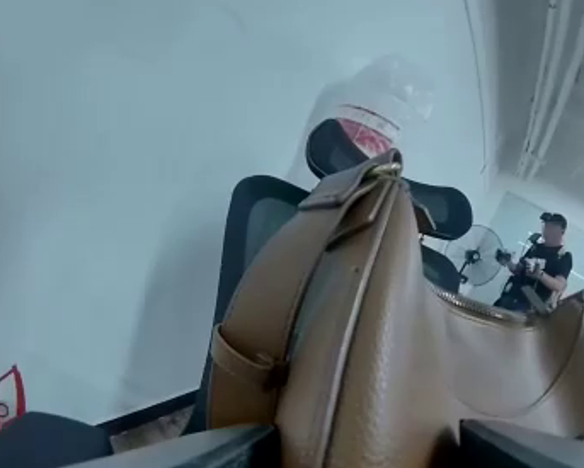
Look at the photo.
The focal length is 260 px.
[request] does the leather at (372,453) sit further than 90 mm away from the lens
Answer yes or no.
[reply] No.
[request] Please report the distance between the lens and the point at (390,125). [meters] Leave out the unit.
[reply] 0.680
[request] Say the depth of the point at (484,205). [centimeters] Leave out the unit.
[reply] 348.2
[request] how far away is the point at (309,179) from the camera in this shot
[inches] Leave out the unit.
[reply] 35.8
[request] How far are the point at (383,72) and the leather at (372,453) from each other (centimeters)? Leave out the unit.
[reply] 84.9
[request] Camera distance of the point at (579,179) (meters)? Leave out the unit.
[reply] 2.462
